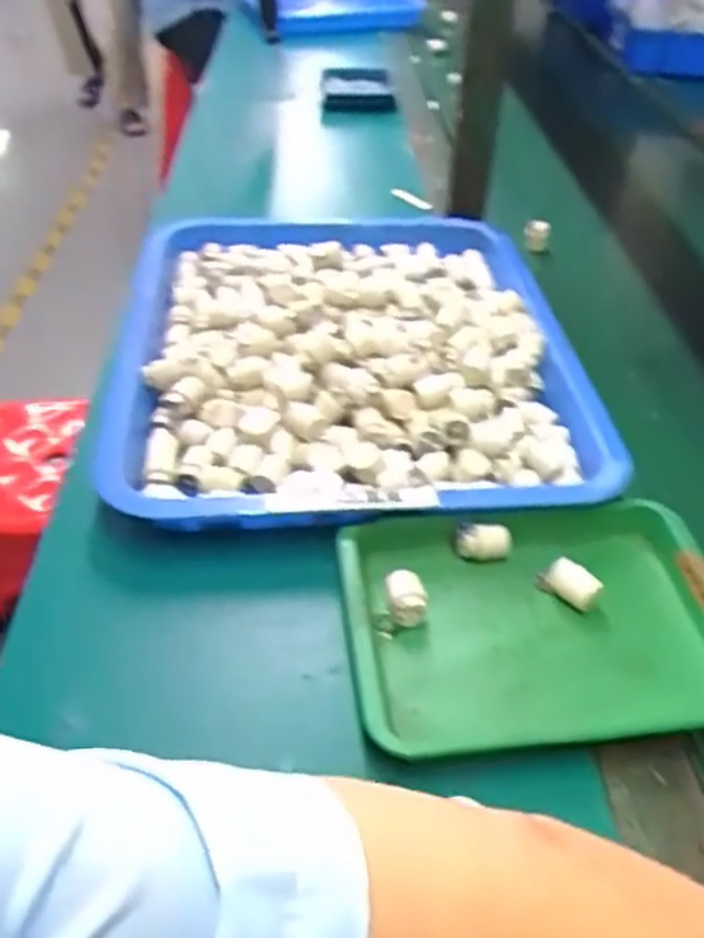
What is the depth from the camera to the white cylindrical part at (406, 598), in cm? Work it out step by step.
Opposite edges: (406, 569), (406, 628)
Actual size across the line of sight ~ 3.3 cm
Apparent size = 628 - 569 = 59 px
Focal length ~ 840 px
Depth = focal length * actual size / apparent size = 840 * 3.3 / 59 = 47.0 cm
